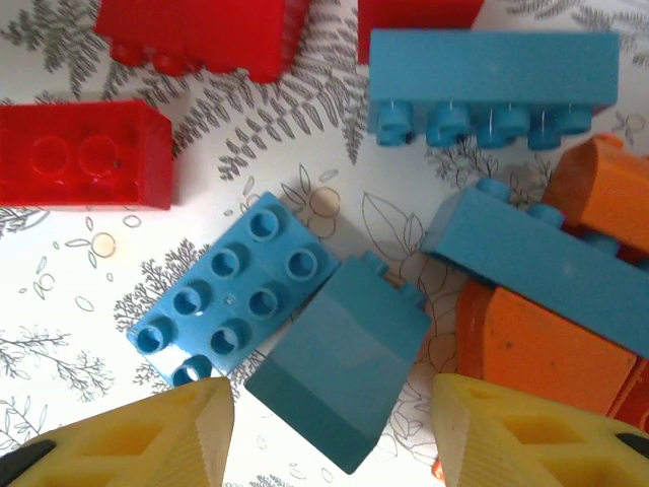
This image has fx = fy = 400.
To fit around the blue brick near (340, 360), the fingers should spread 3.2 cm.
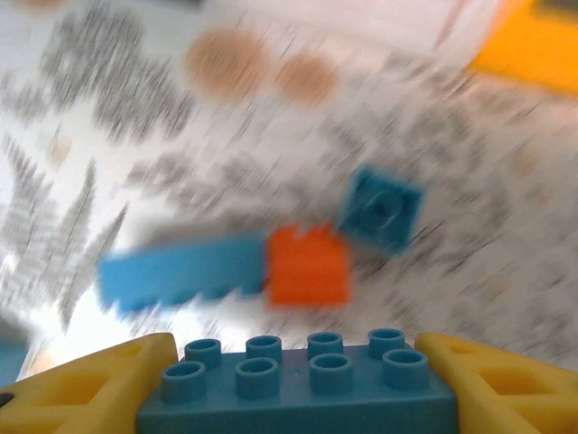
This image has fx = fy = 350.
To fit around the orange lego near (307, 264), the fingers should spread 3.4 cm.
